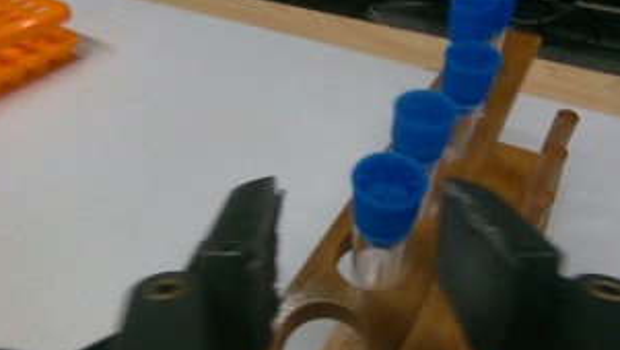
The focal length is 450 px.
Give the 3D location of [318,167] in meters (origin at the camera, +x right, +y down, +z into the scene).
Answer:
(0.005, -0.004, 0.288)

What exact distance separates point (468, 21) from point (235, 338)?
0.452ft

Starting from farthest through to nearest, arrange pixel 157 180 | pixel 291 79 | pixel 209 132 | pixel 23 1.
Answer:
pixel 23 1, pixel 291 79, pixel 209 132, pixel 157 180

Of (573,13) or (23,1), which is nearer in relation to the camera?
(23,1)

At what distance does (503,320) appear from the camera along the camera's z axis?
0.069m

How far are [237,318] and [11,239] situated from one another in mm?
243

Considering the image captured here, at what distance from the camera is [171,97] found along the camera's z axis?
35.9 centimetres

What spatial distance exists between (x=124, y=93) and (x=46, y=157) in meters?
0.084

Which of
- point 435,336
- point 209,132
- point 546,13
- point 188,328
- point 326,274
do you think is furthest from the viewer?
point 546,13

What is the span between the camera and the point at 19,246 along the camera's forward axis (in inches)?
9.97

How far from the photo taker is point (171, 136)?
1.053 ft

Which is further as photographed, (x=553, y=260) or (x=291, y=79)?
(x=291, y=79)

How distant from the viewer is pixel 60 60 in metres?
0.415

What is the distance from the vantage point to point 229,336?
0.076m

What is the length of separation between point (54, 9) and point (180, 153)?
195 mm

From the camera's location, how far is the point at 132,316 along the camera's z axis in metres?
0.062

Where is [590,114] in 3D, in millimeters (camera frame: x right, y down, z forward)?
(199, -43, 315)

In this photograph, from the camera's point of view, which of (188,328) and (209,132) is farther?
(209,132)

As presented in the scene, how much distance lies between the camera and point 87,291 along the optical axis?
0.228 meters

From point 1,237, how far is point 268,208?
0.243m

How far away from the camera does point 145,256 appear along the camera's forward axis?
243 millimetres

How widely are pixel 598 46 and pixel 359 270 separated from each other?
6.205 feet

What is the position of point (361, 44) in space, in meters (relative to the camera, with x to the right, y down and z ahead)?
(0.051, -0.130, 0.450)
